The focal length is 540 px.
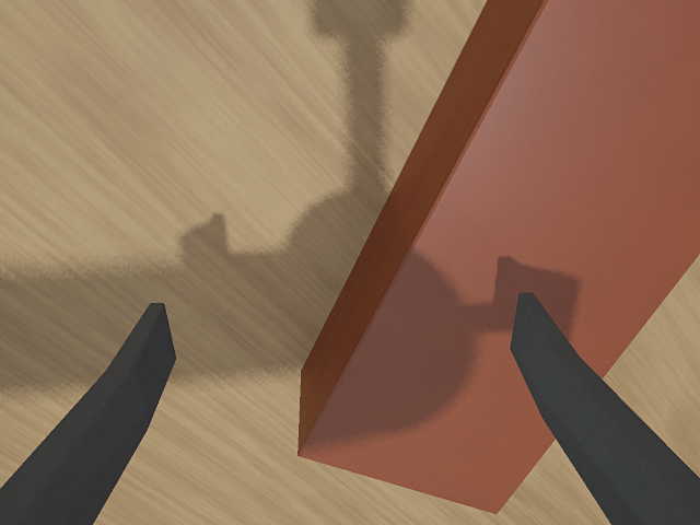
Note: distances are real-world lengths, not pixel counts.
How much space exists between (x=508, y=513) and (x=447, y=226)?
212 millimetres

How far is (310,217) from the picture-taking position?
22.0cm

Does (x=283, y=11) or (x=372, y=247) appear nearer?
(x=283, y=11)

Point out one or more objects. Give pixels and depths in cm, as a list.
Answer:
- box (499,214): 16.5 cm

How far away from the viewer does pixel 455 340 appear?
184mm

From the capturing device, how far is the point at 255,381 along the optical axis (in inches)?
9.96

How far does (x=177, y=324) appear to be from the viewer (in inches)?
9.35

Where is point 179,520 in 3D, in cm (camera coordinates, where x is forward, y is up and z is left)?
(28.9, -13.8, 9.1)

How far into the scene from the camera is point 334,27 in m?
0.190

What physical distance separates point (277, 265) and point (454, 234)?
0.088m

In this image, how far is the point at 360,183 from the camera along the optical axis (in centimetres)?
21.5

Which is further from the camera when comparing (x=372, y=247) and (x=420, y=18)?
(x=372, y=247)

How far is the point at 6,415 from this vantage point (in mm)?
253

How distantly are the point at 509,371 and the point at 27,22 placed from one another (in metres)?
0.206

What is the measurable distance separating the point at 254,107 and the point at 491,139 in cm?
9.1

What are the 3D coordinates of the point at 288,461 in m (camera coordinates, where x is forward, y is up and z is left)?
(0.275, -0.102, 0.032)

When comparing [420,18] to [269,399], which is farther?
[269,399]

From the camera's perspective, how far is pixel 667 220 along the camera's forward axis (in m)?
0.169
